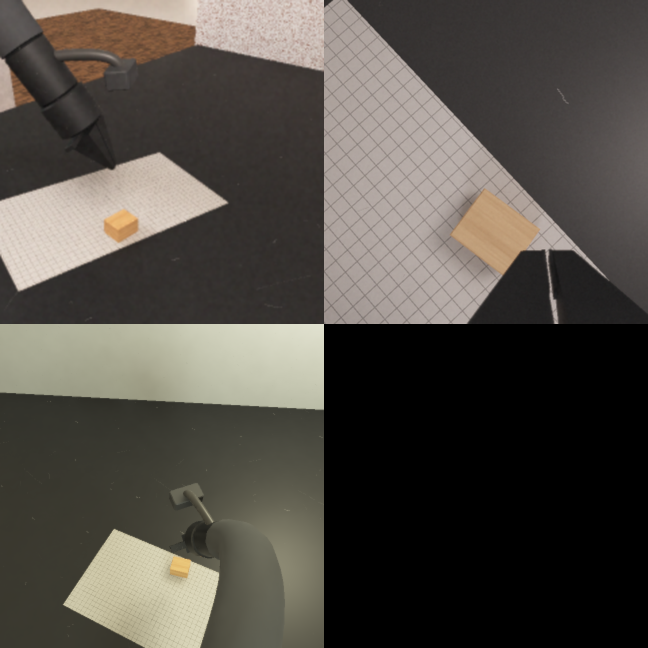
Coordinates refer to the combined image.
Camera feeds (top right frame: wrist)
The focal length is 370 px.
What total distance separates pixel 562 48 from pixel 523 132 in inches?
2.57

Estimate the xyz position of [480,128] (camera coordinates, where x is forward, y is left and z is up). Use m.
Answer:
(0.253, 0.004, 0.022)

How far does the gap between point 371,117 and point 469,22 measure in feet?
0.311

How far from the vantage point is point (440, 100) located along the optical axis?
25.8cm

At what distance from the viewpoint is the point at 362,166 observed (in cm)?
25.5

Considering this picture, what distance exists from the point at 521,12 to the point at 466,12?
1.52 inches

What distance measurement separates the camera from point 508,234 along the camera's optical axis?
214mm

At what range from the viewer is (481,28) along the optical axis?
0.262 meters

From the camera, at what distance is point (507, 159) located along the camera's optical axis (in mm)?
248

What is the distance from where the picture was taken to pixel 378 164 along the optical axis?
0.834ft

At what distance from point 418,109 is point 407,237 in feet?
0.282

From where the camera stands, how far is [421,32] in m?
0.265

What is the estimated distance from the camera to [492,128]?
25.2cm

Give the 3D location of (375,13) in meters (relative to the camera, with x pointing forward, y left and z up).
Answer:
(0.270, 0.078, 0.105)
